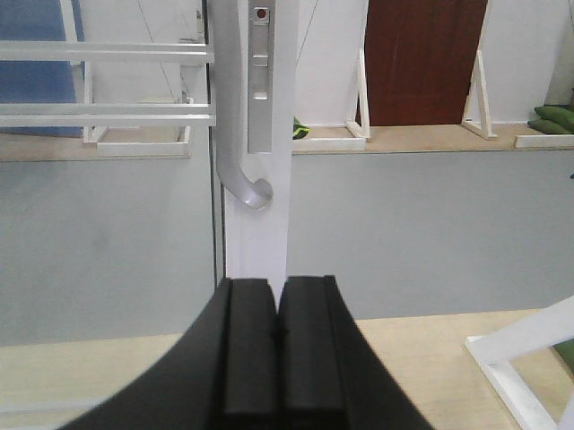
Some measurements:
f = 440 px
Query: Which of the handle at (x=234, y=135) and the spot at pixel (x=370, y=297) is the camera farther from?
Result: The spot at pixel (x=370, y=297)
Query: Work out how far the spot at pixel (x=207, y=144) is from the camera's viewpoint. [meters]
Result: 0.509 m
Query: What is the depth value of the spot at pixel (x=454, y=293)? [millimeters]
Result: 1599 mm
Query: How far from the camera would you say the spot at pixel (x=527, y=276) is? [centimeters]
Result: 170.8 cm
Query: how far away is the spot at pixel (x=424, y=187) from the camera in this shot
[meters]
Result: 2.438 m
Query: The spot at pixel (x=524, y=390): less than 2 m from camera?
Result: Yes
